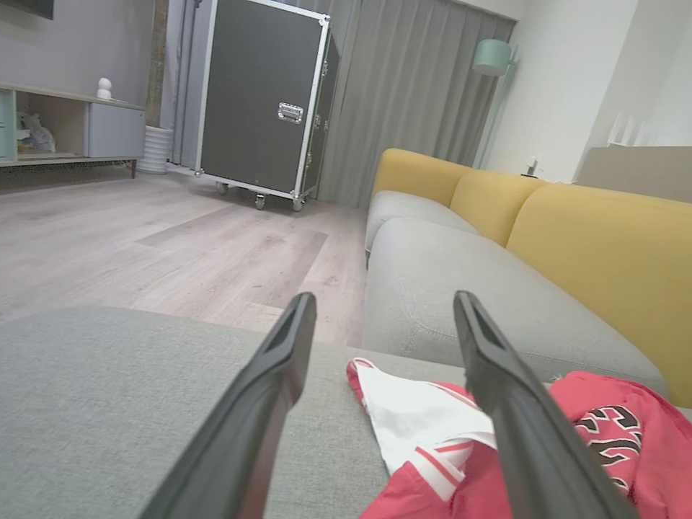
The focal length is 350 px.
**How much farther from the viewer is the surface at 447,33 than the surface at 440,471? Tell me briefly.**
It's 302 cm farther away.

**What's the depth to the surface at 330,307? Tell me briefly.**
Its depth is about 136 cm.

**The surface at 360,443 closer than the surface at 360,21? Yes or no?**
Yes.

**Distance of the surface at 505,433 from the lens? Tell me briefly.**
7 cm, roughly.

